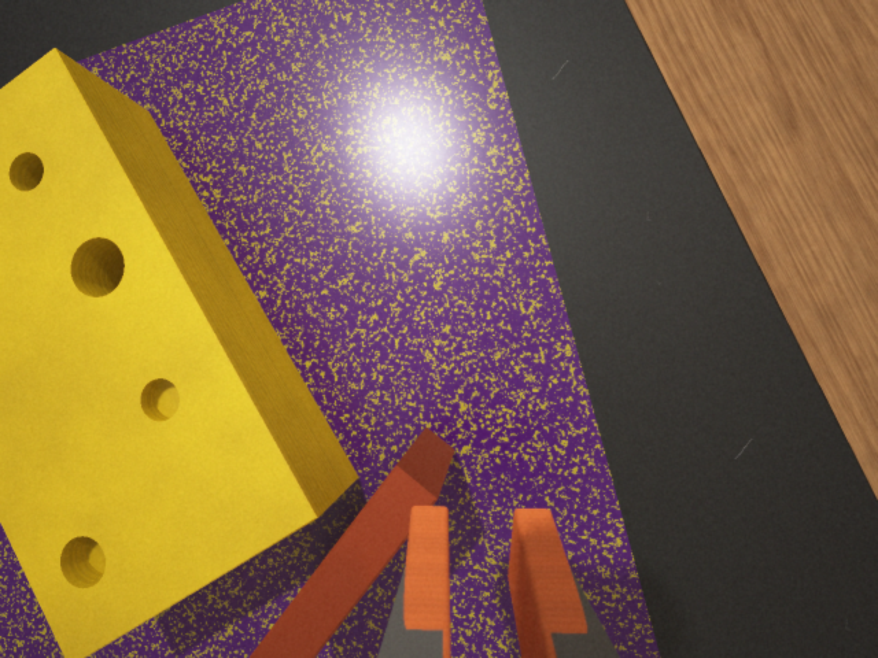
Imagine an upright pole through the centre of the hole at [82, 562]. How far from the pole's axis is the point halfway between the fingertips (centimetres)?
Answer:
14.2 cm
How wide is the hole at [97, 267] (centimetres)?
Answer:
2.1 cm
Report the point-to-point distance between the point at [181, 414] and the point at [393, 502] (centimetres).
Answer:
8.1 cm
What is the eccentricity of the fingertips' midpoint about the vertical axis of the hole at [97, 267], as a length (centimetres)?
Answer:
15.3 cm
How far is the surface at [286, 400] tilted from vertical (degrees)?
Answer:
0°
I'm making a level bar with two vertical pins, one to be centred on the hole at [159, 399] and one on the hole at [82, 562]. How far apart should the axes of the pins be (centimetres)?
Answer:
6.3 cm
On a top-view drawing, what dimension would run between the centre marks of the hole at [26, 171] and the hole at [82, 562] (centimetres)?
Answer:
14.2 cm
